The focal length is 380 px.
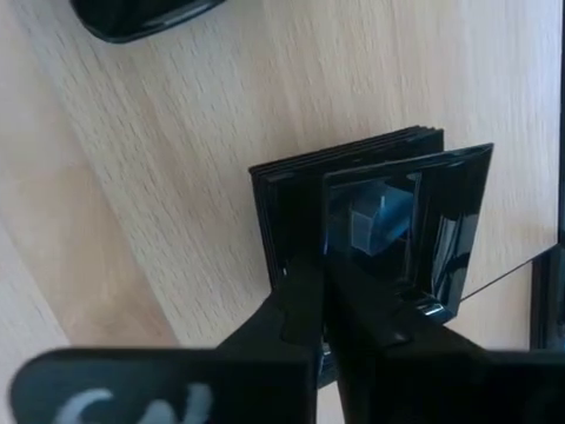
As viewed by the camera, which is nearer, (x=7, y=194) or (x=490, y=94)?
(x=7, y=194)

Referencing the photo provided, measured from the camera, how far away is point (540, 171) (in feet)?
0.745

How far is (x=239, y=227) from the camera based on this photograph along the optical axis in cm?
16.1

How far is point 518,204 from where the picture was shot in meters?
0.227

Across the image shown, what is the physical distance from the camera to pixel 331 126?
0.166m

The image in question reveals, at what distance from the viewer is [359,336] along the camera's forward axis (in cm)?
7.1

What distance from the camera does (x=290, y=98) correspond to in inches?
6.14

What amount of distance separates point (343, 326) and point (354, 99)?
0.374 ft

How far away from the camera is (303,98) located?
6.23 inches

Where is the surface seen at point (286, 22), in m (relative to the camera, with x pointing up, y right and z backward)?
(0.072, 0.002, -0.148)

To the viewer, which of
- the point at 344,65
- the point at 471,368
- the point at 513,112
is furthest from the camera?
the point at 513,112

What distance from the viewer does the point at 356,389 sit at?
75 mm

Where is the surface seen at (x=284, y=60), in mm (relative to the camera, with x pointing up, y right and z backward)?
(59, 1, -151)

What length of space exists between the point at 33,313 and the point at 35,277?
0.014 metres

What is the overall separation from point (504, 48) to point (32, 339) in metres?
0.245

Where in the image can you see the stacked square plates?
(377, 212)

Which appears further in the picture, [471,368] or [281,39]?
[281,39]

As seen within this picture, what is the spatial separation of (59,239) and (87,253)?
0.035 ft
